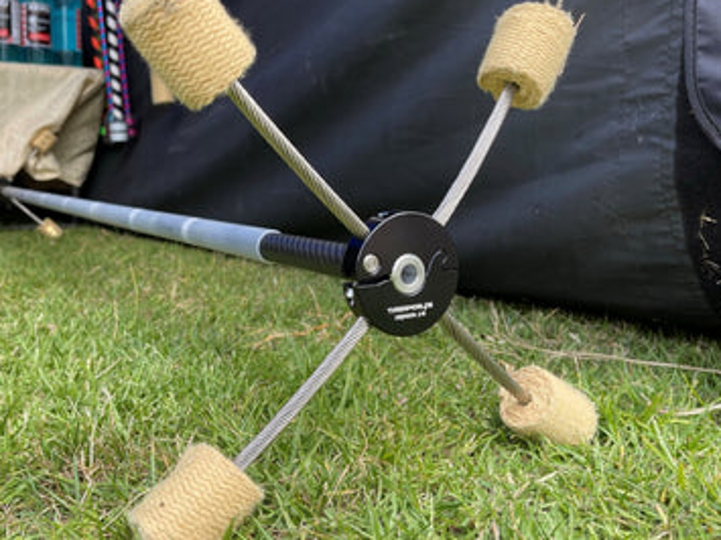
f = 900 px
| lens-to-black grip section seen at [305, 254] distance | 60 cm |
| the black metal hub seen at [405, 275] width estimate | 7 cm |
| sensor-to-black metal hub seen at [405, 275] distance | 58 cm |
